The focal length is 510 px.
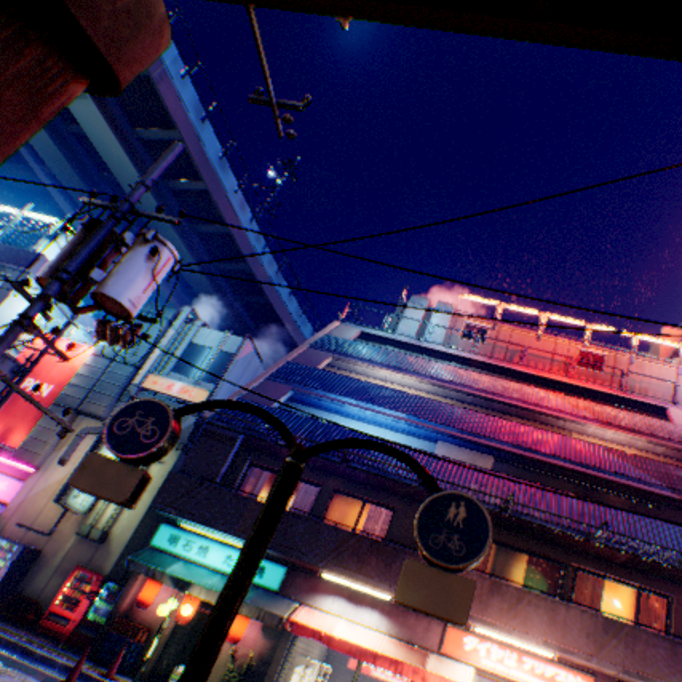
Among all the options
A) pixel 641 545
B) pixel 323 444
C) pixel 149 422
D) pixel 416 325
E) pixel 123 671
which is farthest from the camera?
pixel 416 325

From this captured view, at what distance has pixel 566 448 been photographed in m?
17.5

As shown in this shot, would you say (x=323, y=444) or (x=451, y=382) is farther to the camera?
(x=451, y=382)

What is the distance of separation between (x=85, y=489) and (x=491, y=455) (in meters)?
16.5

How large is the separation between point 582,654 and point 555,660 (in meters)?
1.16

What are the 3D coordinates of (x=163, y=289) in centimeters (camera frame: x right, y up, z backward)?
(-1437, 387, -4510)

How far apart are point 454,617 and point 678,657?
1273 centimetres

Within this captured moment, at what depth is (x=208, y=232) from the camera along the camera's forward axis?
38694 mm

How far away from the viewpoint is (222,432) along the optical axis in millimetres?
17014

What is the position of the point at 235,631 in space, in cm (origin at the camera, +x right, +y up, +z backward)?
(-295, -831, -1413)

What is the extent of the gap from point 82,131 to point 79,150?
1912 millimetres

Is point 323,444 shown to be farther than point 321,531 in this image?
No

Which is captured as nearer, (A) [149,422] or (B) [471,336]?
(A) [149,422]

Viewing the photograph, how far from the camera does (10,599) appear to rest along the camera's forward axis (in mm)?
16472

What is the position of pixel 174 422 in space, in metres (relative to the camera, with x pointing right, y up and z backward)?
(-1.32, -0.69, -4.28)

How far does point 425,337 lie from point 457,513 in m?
22.6

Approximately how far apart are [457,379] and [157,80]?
2295 cm

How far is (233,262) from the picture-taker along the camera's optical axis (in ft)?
134

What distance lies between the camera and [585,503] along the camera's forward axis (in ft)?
47.9

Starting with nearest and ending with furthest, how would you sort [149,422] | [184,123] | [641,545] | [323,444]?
1. [323,444]
2. [149,422]
3. [641,545]
4. [184,123]

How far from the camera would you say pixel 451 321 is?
1075 inches

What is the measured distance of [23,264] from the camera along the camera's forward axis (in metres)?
24.6

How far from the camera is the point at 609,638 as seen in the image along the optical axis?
38.2ft
